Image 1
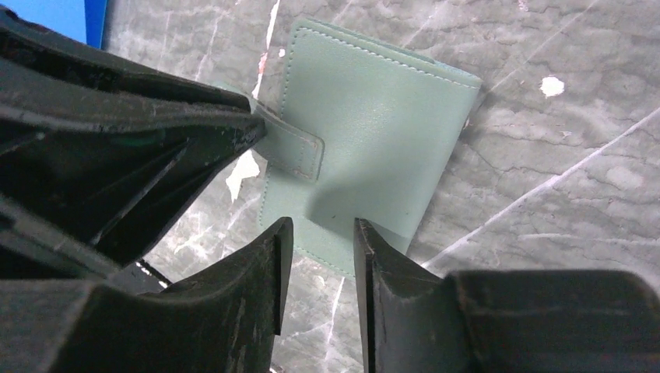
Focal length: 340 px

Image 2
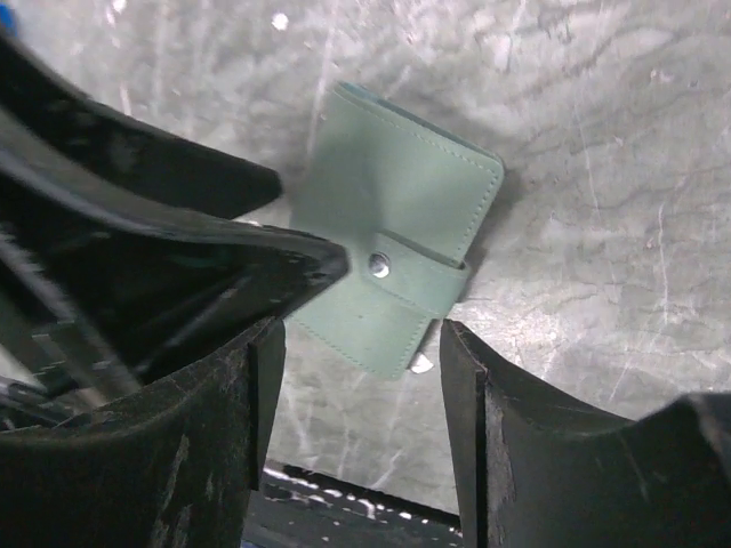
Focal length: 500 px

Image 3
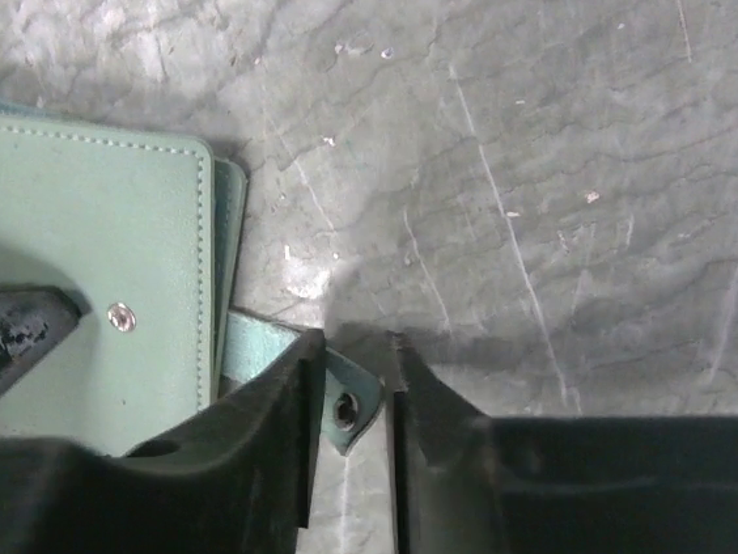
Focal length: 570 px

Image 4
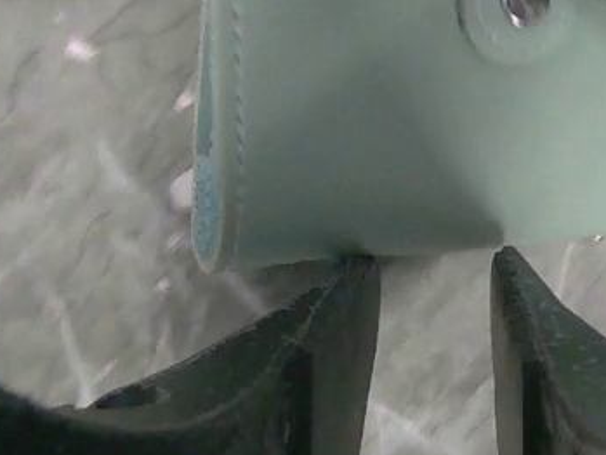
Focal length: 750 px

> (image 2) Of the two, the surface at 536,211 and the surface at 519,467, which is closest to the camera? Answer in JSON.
{"estimate": "surface at 519,467"}
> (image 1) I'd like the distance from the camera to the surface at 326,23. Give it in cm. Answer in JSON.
{"estimate_cm": 13.7}
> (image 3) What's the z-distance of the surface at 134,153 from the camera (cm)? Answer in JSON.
{"estimate_cm": 13.8}
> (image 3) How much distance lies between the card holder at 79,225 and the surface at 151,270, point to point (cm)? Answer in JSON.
{"estimate_cm": 2.3}
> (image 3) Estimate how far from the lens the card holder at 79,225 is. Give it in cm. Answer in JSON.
{"estimate_cm": 15.0}
